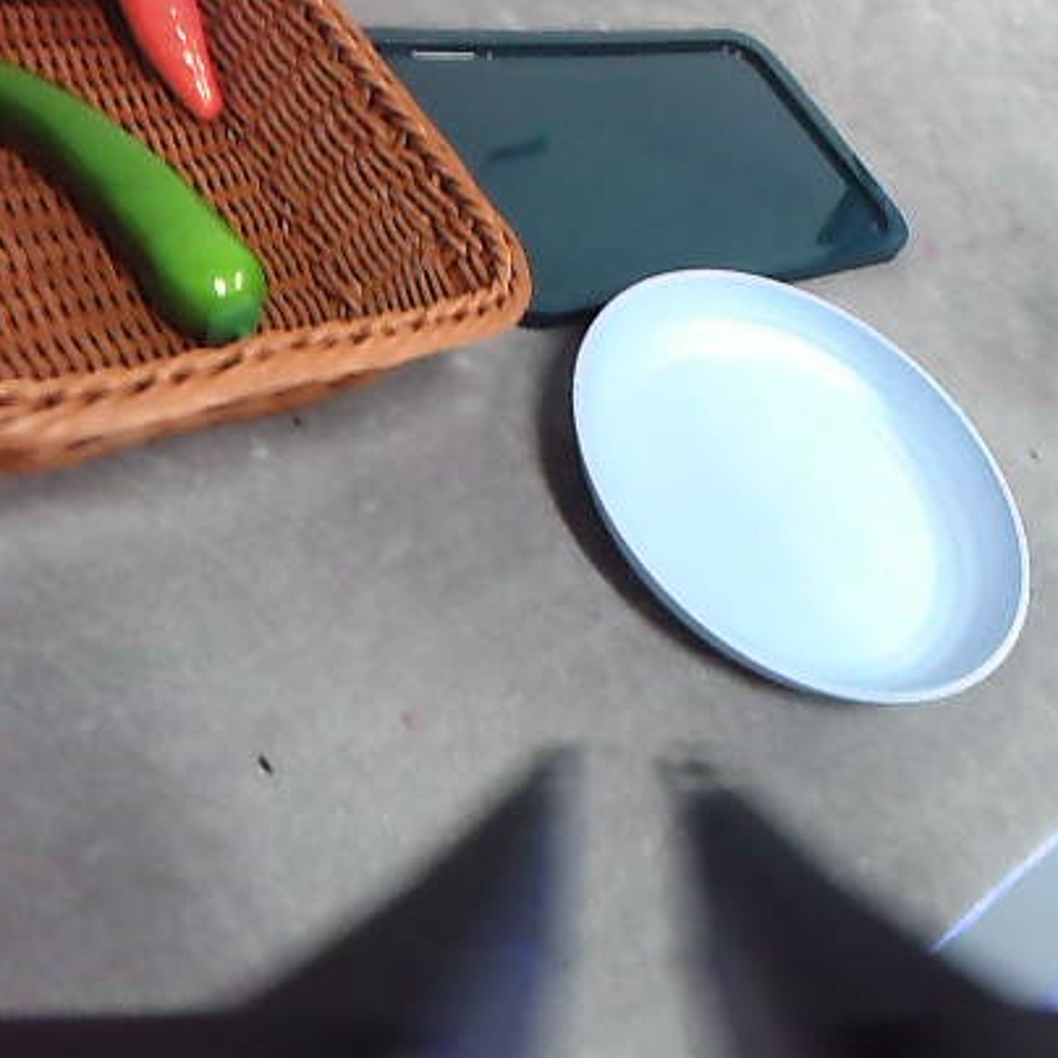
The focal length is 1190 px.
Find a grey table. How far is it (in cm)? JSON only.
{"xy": [161, 674], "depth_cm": 32.4}
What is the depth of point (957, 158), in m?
0.699
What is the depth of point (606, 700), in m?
0.382
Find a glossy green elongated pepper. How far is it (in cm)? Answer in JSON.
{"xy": [56, 150], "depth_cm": 36.6}
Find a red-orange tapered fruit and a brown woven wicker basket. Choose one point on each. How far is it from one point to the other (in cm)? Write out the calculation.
Red-orange tapered fruit: at (161, 6), depth ≈ 41.5 cm
Brown woven wicker basket: at (383, 202), depth ≈ 40.3 cm
Difference across the image ≈ 10.6 cm
Depth difference = 41.5 - 40.3 = 1.2 cm
Total distance = √(difference across the image² + depth difference²) = √(10.6² + 1.2²) = 10.7 cm
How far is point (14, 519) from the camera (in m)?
0.329
